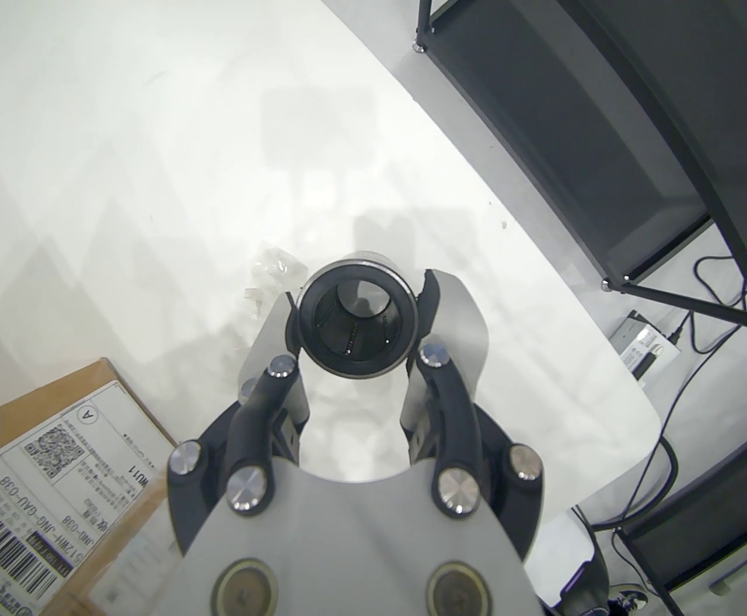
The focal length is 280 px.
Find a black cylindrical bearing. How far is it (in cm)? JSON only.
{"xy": [358, 320], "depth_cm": 14.4}
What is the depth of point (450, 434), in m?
0.07
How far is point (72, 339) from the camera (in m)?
0.21
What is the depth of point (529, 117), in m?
0.58
